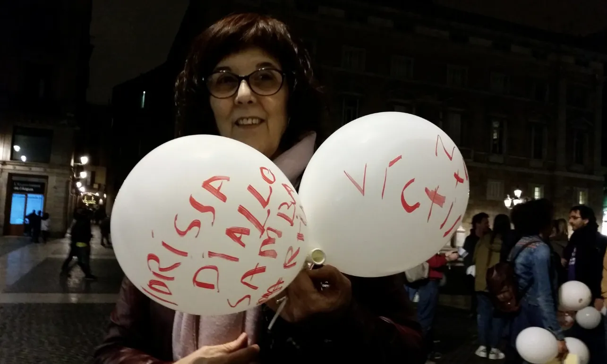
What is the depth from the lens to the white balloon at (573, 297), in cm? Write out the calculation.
Edge pixels: (558, 296), (591, 296)
Physical size across the view ≈ 28.0 cm
Apparent size = 591 - 558 = 33 px
Focal length ≈ 430 px
Distance = focal length * physical size / apparent size = 430 * 28.0 / 33 = 364.8 cm
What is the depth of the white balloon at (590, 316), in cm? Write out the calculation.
Edge pixels: (575, 318), (601, 318)
Physical size across the view ≈ 23.7 cm
Apparent size = 601 - 575 = 26 px
Distance = focal length * physical size / apparent size = 430 * 23.7 / 26 = 392.0 cm
